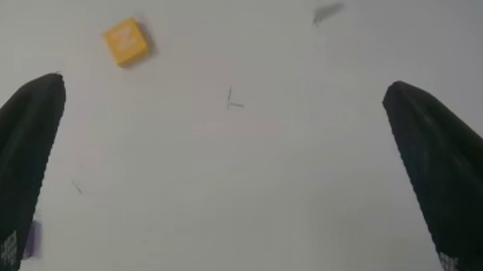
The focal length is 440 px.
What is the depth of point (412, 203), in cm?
33.3
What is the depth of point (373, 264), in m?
0.33
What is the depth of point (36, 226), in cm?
36.0
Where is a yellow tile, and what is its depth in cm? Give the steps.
Position in the image: (126, 39)
Endpoints: (117, 25), (136, 61)
Apparent size = √((136 − 117)² + (61 − 25)²) = 41 px
True size ≈ 3.3 cm
Distance from the camera = focal length × true size / apparent size = 440 × 3.3 / 41 = 35.4 cm
